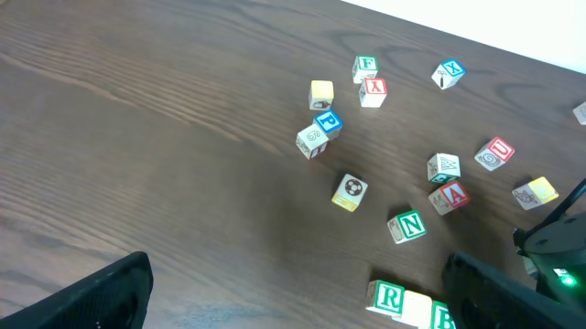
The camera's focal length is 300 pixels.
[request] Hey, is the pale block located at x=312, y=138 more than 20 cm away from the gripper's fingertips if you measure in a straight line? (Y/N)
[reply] Y
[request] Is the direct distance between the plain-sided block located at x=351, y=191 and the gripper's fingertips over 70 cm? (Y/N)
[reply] N
